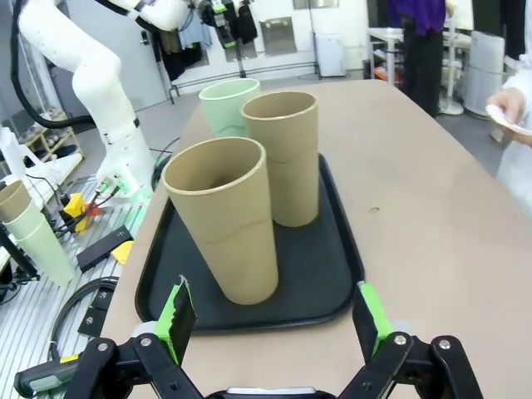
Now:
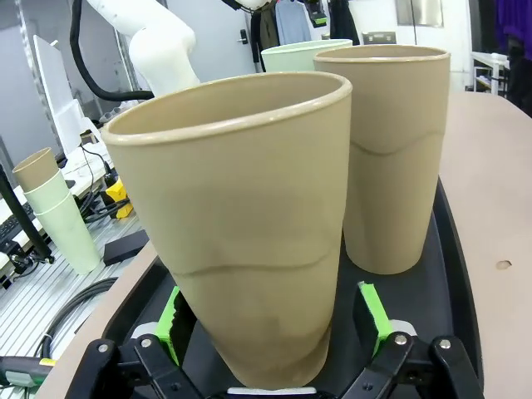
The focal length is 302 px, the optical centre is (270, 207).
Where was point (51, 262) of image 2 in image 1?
[38, 279]
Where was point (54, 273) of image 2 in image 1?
[35, 290]
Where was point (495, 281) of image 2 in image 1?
[369, 220]
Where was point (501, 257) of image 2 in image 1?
[372, 206]
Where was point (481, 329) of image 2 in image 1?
[362, 246]
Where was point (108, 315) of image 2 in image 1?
[128, 292]
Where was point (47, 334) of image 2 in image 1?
[52, 341]
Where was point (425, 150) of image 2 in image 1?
[307, 156]
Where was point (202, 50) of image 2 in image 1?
hidden
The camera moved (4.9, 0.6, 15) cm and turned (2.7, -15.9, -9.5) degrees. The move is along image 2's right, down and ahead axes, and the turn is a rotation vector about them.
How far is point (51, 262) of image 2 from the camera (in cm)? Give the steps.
Match in image 1: (38, 279)
Lens distortion: too large to triangulate
Estimated depth ≈ 45.1 cm
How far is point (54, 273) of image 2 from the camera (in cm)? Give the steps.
Match in image 1: (35, 290)
Lens distortion: too large to triangulate
Estimated depth ≈ 53.8 cm
